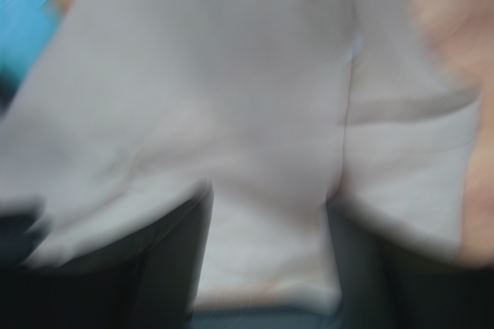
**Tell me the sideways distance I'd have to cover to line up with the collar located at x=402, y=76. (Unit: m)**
0.086 meters right

